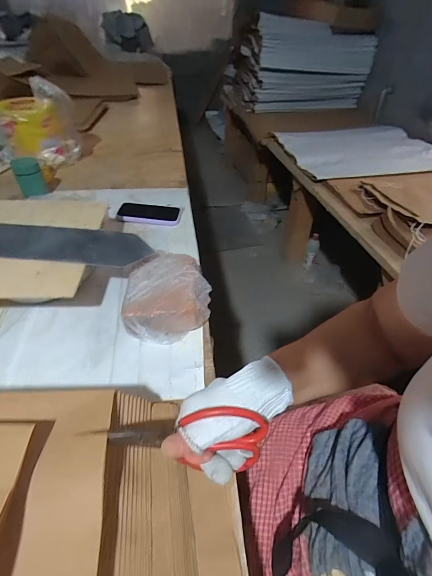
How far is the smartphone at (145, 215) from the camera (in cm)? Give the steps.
Edge pixels: (117, 211), (180, 217)
True size parallel to the image plane ≈ 15.8 cm
Size in pixels = √((180 - 117)² + (217 - 211)²) = 63 px
Focal length ≈ 310 px
Depth = focal length · true size / size in pixels = 310 · 15.8 / 63 = 77.7 cm
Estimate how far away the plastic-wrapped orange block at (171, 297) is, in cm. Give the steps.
Edge pixels: (166, 252), (166, 344)
True size parallel to the image plane ≈ 15.6 cm
Size in pixels = 344 - 252 = 92 px
Depth = focal length · true size / size in pixels = 310 · 15.6 / 92 = 52.6 cm
